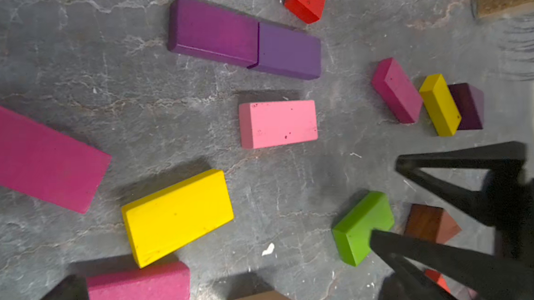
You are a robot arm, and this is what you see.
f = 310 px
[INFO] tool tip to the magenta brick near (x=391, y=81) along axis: 208 millimetres
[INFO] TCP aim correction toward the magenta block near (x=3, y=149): 99 millimetres left and 13 millimetres up
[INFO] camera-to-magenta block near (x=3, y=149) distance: 135 millimetres
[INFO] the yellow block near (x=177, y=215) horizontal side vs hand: Left
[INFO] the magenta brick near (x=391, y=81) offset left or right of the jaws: 149 millimetres right
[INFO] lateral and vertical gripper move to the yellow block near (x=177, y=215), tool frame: 30 millimetres left and 39 millimetres down
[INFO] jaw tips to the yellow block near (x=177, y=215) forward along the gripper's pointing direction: 68 millimetres
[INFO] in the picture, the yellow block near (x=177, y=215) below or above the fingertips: Above
